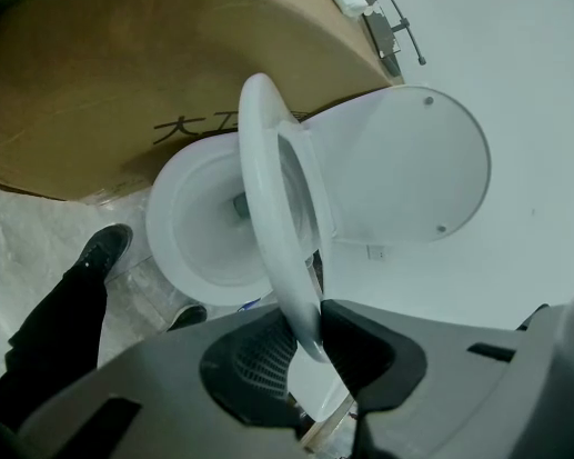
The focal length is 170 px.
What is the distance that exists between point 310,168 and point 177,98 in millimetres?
325

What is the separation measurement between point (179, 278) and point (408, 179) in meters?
0.496

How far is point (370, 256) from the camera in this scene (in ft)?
2.420

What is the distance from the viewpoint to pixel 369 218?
404 mm

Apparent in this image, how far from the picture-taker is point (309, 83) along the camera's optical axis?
207mm

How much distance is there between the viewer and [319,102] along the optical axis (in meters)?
0.298

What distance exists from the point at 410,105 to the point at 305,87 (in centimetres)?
20.8

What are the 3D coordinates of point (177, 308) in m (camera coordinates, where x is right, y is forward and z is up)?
(-0.431, 0.573, -0.307)

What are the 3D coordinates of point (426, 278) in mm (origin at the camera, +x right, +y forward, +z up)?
(594, 568, -221)

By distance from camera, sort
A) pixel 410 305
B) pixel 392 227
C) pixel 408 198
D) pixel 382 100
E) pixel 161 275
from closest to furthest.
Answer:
1. pixel 382 100
2. pixel 408 198
3. pixel 392 227
4. pixel 161 275
5. pixel 410 305

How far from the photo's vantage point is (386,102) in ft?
0.811

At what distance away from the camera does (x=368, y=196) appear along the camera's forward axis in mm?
378

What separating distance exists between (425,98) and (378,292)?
875 millimetres

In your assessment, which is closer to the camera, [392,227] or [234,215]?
[392,227]

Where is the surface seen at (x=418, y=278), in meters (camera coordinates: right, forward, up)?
(0.571, 0.600, -0.225)

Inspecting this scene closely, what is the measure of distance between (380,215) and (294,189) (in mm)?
237

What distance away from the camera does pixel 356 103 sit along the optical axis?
282 millimetres

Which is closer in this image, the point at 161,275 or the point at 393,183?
the point at 393,183

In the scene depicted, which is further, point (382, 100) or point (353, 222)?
point (353, 222)

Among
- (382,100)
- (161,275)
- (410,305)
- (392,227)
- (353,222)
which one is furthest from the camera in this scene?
(410,305)

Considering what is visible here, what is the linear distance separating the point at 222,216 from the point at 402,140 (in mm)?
503

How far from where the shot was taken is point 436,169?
0.251 m

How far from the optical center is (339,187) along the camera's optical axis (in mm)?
418
